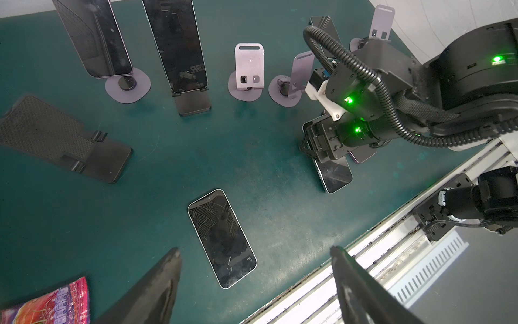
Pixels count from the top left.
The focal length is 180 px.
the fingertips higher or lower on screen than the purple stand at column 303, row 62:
lower
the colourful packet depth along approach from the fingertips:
79 millimetres
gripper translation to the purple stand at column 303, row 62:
right by 101 millimetres, up by 81 millimetres, forward by 344 millimetres
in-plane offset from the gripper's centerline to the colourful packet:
left by 263 millimetres, down by 199 millimetres
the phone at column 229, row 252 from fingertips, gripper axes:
left by 44 millimetres, down by 199 millimetres, forward by 155 millimetres
